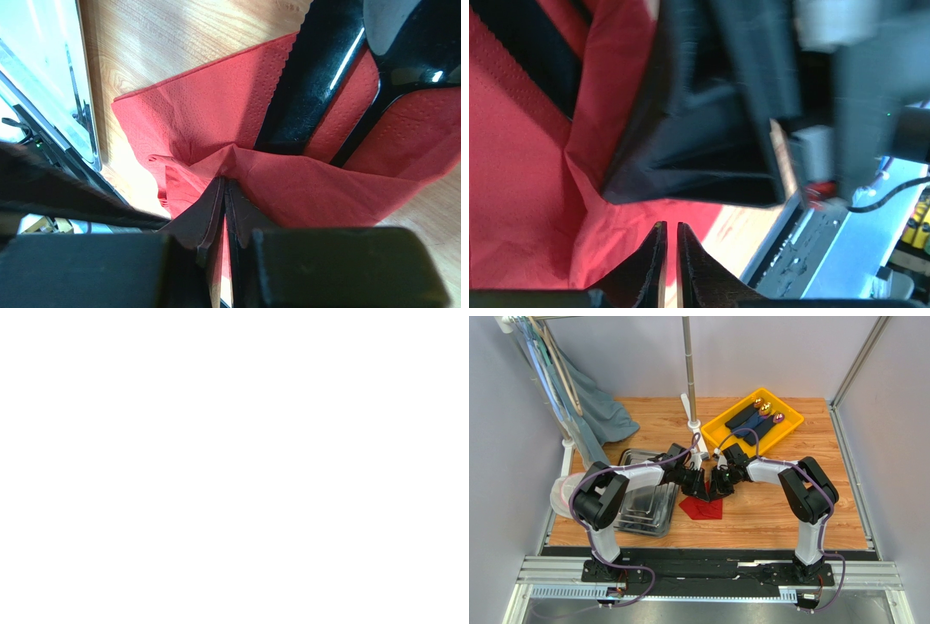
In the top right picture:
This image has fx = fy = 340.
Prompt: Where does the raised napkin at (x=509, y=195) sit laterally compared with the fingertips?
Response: Should be 6.3 centimeters left.

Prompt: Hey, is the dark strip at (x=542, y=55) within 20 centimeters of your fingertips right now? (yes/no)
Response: yes

